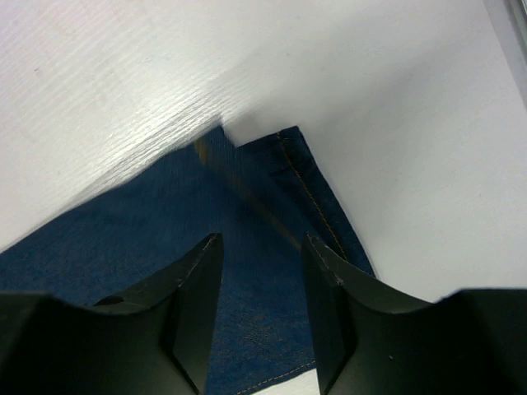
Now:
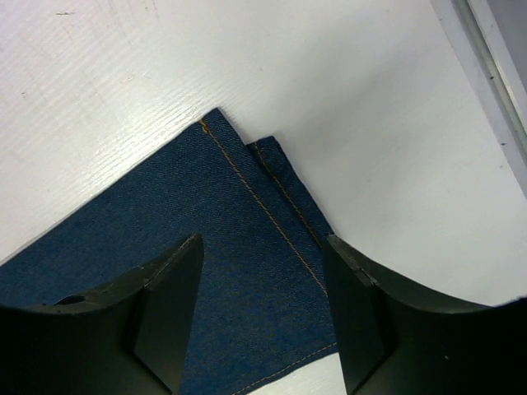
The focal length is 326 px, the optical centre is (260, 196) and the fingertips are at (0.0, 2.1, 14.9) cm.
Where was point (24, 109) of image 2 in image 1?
[37, 87]
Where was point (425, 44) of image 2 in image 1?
[467, 35]
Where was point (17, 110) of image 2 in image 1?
[30, 88]
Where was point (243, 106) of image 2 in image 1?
[267, 93]
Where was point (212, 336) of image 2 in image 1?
[221, 334]
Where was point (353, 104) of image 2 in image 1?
[384, 97]
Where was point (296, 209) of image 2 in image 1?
[316, 206]
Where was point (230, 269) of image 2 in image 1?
[241, 267]
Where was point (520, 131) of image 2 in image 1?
out of view
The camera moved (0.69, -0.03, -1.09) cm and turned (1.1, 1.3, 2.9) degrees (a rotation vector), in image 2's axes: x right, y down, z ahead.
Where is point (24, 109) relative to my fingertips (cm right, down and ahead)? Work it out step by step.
Same point in image 1: (37, 87)
Lens distortion: small
Corrected for the turn = (37, 87) rotated by (-1.1, -1.3, -2.9) degrees = (22, 104)
Shift in y = 104 - 109 = -5 px, too small to triangulate
Depth ≈ 19.3 cm
Right of the camera ≈ -14.2 cm
Down from the camera ≈ -5.2 cm
From the fingertips = (right, down, depth) - fingertips = (-14.2, -5.2, 19.3) - (0.0, 2.1, 14.9) = (-14.2, -7.3, 4.4) cm
Between the fingers? no
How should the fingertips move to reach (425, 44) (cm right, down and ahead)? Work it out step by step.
Same point in image 1: (467, 35)
Lens distortion: small
Corrected for the turn = (467, 35) rotated by (-1.1, -1.3, -2.9) degrees = (447, 35)
Shift in x = 447 - 425 = 22 px
Pixels from centre = 447 - 260 = 187 px
Depth = (focal length * move right - pixels from centre * move ahead) / shift = (326 * 0.69 - 187 * (-1.09)) / 22 = (224.94 - (-203.83)) / 22 = 428.77 / 22 = 19.5 cm
Right of the camera ≈ 10.0 cm
Down from the camera ≈ -9.3 cm
From the fingertips = (right, down, depth) - fingertips = (10.0, -9.3, 19.5) - (0.0, 2.1, 14.9) = (10.0, -11.4, 4.6) cm
Between the fingers? no
